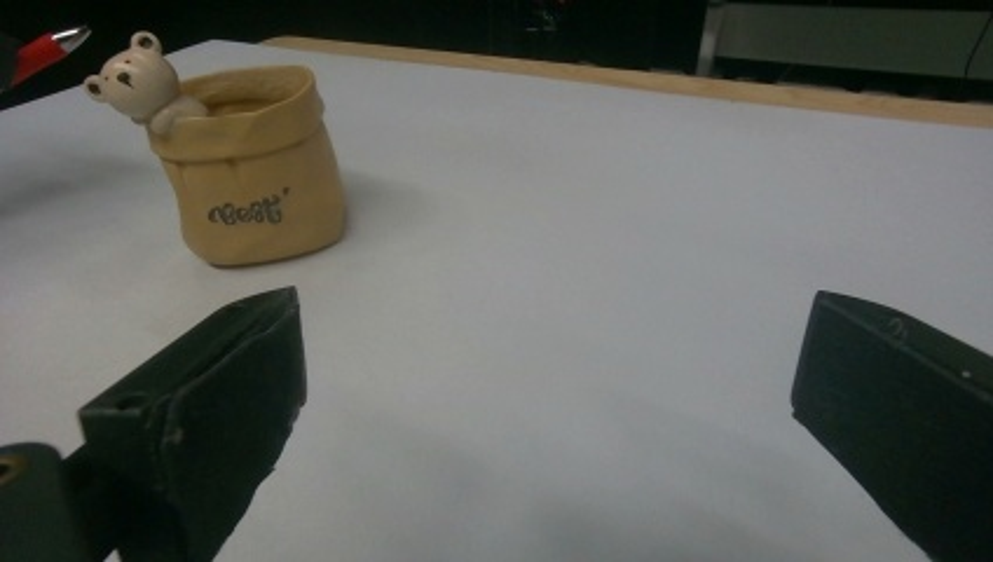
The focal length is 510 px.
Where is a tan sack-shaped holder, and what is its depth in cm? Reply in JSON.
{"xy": [247, 158], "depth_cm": 22.0}
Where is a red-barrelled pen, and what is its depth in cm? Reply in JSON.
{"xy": [52, 45], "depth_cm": 26.1}
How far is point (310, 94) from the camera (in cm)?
22.8
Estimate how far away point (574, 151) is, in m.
0.327
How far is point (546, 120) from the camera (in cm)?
36.5
